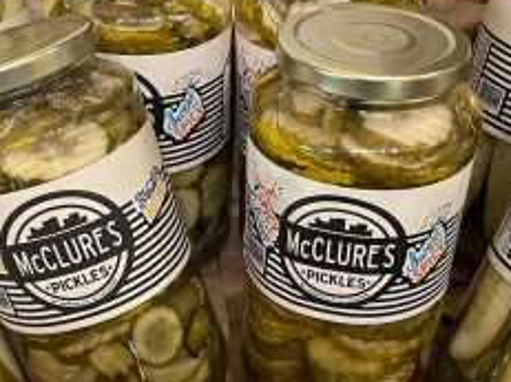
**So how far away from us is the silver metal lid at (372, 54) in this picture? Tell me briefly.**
46.9 cm or so.

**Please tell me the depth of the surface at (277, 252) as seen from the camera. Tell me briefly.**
50.4 cm.

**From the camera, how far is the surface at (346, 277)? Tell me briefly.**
Roughly 49.3 cm from the viewpoint.

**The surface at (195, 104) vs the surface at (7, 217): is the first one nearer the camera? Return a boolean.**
False

